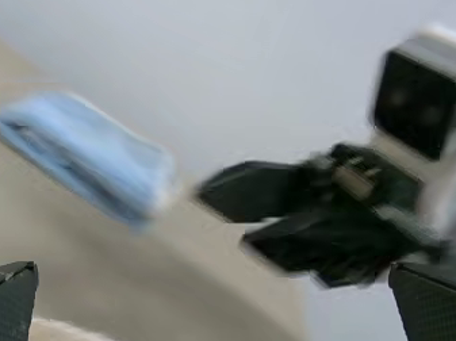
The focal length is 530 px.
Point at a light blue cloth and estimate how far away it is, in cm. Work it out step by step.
Pixel: (108, 165)
Endpoints: (17, 103), (164, 201)
Size in pixels = √((164 - 17)² + (201 - 103)²) = 177 px
Real size ≈ 15.9 cm
Depth = focal length · real size / size in pixels = 530 · 15.9 / 177 = 47.6 cm
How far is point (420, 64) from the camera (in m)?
0.229
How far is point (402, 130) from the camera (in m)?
0.250
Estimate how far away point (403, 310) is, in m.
0.099
